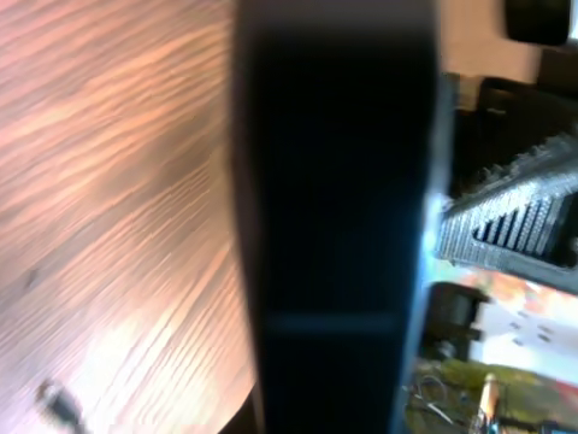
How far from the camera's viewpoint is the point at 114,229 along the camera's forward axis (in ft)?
0.936

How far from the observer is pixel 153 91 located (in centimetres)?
30.0

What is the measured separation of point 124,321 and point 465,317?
34.4 cm

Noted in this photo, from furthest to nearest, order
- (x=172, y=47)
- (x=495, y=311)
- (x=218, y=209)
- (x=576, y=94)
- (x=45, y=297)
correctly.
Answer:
(x=495, y=311), (x=218, y=209), (x=172, y=47), (x=45, y=297), (x=576, y=94)

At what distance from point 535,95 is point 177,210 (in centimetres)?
25.8

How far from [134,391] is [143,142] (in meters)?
0.185

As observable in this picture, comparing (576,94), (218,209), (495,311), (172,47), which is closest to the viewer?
(576,94)

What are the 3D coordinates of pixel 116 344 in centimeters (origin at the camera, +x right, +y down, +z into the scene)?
(-12.2, 9.1, 29.0)

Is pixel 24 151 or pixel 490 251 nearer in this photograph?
pixel 490 251

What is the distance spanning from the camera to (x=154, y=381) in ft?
1.035

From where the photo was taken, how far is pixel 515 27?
16.0 cm

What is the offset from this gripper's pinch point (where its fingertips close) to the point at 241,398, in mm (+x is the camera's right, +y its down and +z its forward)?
(-54, 144, 294)

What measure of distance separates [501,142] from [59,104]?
9.95 inches

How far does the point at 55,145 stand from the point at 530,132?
0.262m

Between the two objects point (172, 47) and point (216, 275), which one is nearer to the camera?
point (172, 47)

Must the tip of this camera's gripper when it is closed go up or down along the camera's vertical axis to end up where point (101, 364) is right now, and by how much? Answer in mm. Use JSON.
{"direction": "down", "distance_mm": 69}

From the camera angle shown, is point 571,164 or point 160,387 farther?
point 160,387

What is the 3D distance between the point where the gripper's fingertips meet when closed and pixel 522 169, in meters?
0.087

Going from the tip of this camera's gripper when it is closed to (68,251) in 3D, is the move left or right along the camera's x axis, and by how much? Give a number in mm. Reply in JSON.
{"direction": "left", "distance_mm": 148}

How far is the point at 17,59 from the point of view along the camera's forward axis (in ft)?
0.776

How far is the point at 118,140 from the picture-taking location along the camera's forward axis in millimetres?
283

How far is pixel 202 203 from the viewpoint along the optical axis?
0.340 metres

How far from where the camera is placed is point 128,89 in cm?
28.6

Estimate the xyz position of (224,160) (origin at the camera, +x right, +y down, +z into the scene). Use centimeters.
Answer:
(-5.6, -5.0, 35.5)

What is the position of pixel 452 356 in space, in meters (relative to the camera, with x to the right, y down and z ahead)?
(0.177, 0.151, 0.408)

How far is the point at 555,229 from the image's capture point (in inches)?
5.09

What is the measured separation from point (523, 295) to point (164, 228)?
110.2 cm
